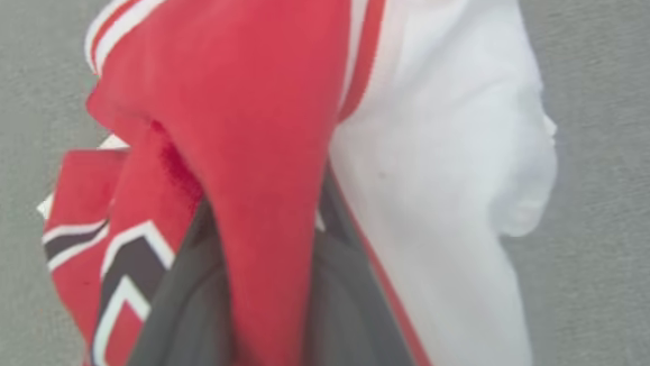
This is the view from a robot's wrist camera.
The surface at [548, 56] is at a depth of 30.8 centimetres.
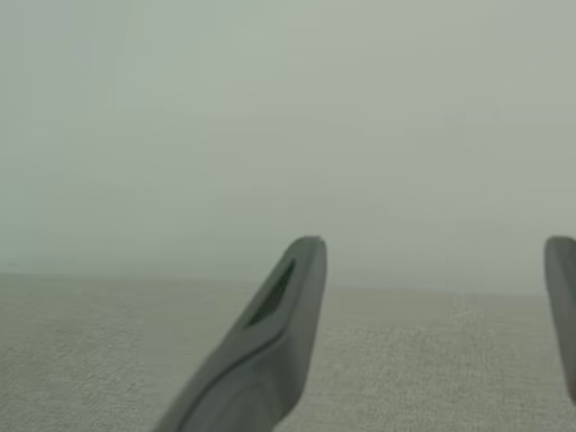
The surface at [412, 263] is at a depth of 63.4 centimetres.
